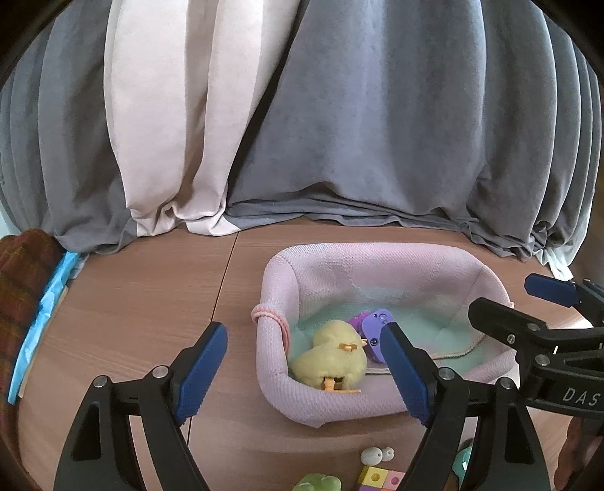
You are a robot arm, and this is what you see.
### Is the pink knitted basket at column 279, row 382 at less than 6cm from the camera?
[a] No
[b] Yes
a

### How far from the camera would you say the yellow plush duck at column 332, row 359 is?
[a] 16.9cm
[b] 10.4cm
a

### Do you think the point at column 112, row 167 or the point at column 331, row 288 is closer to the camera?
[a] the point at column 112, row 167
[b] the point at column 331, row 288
b

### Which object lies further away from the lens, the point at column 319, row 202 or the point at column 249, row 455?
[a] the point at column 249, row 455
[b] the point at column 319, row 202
b

